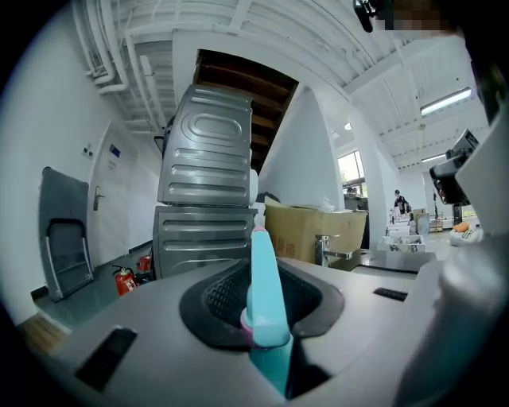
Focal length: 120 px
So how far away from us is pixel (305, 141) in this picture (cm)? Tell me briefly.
Around 131.1 centimetres.
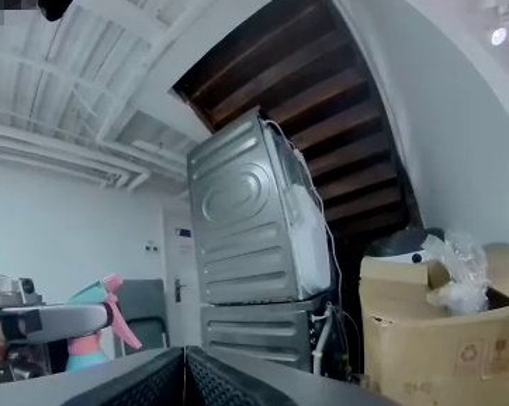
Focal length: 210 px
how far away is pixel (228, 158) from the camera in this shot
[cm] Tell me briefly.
99.5 centimetres.
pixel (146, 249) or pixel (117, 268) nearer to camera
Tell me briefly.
Pixel (117, 268) is the nearer one.
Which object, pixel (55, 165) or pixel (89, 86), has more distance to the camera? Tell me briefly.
Pixel (55, 165) lies farther out.
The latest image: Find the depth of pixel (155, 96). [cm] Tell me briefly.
Depth: 141.2 centimetres.
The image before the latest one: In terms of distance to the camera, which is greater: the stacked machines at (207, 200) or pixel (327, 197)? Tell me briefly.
Farther: pixel (327, 197)
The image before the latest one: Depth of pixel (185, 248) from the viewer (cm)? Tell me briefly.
Roughly 50.0 centimetres from the viewpoint.
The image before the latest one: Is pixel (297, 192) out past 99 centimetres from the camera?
Yes.
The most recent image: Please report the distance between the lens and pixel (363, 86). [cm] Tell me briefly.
Roughly 144.4 centimetres.
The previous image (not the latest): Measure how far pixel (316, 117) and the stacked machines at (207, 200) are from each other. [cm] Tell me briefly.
About 144.3 centimetres apart.
